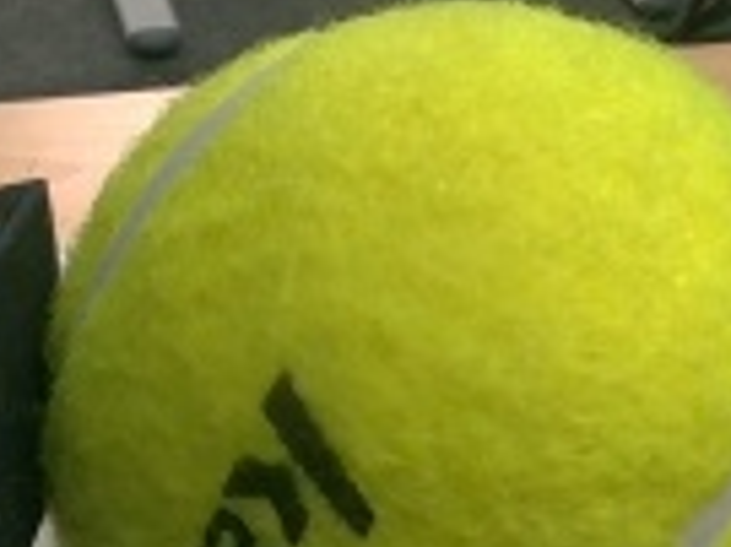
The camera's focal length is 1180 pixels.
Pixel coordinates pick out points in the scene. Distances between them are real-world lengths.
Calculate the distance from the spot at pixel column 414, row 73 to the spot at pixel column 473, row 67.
Roughly 0.4 cm in a straight line.
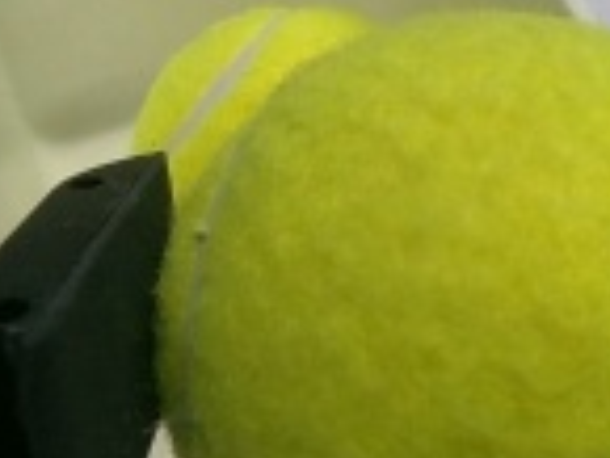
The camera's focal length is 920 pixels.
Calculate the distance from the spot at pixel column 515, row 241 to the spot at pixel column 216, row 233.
Roughly 2.4 cm in a straight line.
